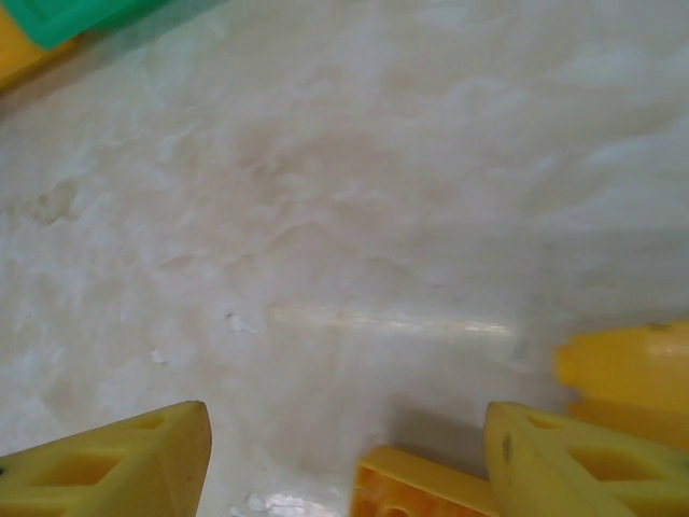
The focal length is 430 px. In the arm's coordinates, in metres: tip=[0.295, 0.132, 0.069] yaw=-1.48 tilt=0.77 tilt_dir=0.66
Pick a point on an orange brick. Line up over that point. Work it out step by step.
Orange brick: pixel (425, 490)
Where the gripper would land: (426, 391)
Offset right in the picture ~ 0.006 m
Offset up in the picture ~ -0.024 m
Picture right, in the arm's axes = (cos(yaw), sin(yaw)) = (cos(-1.48), sin(-1.48)) = (0.091, -0.996)
Picture up, in the arm's axes = (-sin(yaw), cos(yaw)) = (0.996, 0.091)
Move = offset right * picture right + offset up * picture up = 0.006 * (0.091, -0.996) + (-0.024) * (0.996, 0.091) = (-0.023, -0.008) m
New position = tip + move = (0.295, 0.132) + (-0.023, -0.008) = (0.272, 0.124) m
Length of the move = sqrt((-0.023)**2 + (-0.008)**2) = 0.024 m
Lined up before the move (within 0.02 m)? 0.024 >= 0.02, so no
